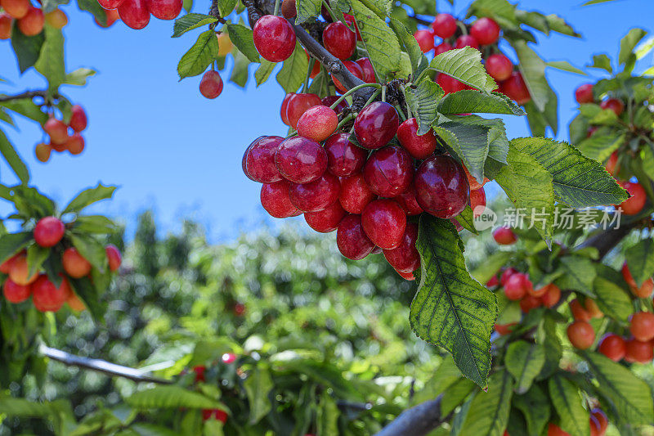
(1) Give an estimate of the overall length of the cluster of cherries located at (64,134). Roughly is fine.
Solution: I make the cluster of cherries located at (64,134) about 7 cm.
(2) Find the true width of the green leaf located at (452,300). Roughly is fine.
Solution: Just about 3 cm.
(3) How wide does the hand have to open to take the cluster of cherries located at (64,134)? Roughly is fine.
Solution: It measures about 5 cm.
(4) Could a parallel gripper set to 1.1 cm close around the dark red cherry located at (441,186)?
Solution: Nope.
(5) How long is the green leaf located at (452,300) in actual size? Roughly is fine.
Solution: Maybe 7 cm.
